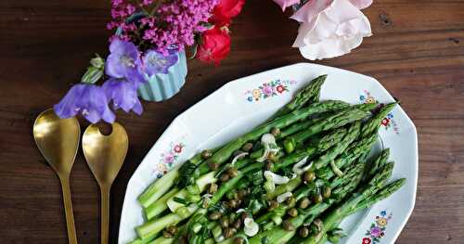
Could you tell me the width of the red rose near (213, 45)?
In reality, the red rose near (213, 45) is 40 mm wide.

If I set the small blue pot near (162, 80) beside the purple flower near (85, 104), which one is bigger?
If the small blue pot near (162, 80) and the purple flower near (85, 104) were placed side by side, the bigger would be the small blue pot.

